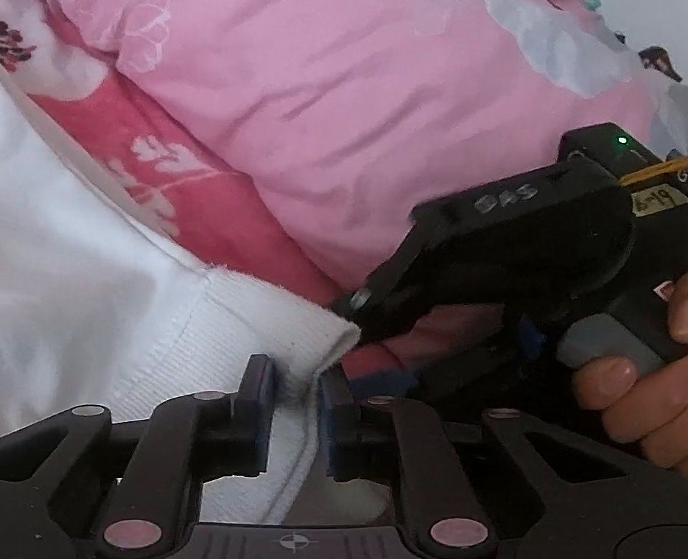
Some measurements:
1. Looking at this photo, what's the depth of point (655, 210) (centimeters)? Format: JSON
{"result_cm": 18.1}
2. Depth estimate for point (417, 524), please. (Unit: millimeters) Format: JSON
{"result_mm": 65}
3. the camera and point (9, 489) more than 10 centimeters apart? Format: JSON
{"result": false}
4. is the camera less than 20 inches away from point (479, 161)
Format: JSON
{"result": true}
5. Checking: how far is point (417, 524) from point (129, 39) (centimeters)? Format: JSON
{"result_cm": 31.9}
